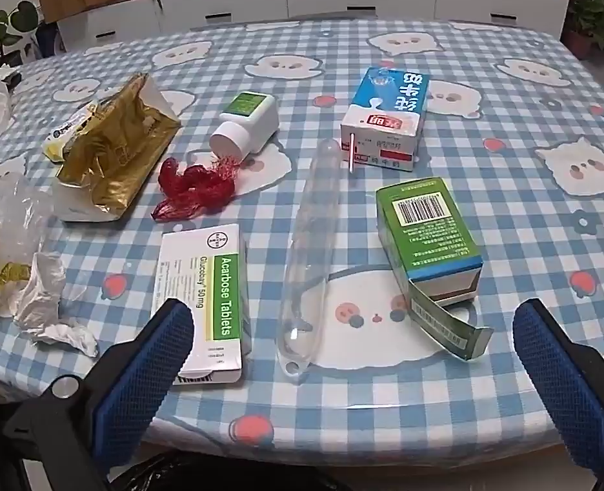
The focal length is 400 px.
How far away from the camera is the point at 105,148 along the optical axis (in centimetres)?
33.0

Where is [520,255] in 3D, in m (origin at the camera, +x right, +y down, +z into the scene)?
(0.164, 0.012, 0.269)

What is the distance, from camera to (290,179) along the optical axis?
34.6 cm

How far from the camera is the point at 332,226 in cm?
30.8

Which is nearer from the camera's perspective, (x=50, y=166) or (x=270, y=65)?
(x=50, y=166)

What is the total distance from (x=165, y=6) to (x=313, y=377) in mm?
1643

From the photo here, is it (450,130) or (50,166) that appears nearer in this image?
(450,130)

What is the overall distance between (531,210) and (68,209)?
398 millimetres

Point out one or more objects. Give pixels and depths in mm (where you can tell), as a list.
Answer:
- opened green box [427, 239]: 229 mm
- white tablet box [209, 297]: 253 mm
- clear plastic tube [312, 239]

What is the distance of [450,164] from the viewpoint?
0.337 meters

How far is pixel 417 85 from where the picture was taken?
0.350m

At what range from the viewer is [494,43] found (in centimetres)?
49.5

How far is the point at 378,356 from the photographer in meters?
0.239

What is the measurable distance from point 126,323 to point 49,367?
0.077m

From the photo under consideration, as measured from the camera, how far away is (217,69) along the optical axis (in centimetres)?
49.8

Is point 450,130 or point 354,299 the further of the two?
point 450,130

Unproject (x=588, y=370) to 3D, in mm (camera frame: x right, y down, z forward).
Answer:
(59, 29, 66)

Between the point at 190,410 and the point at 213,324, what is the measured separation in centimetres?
5.8
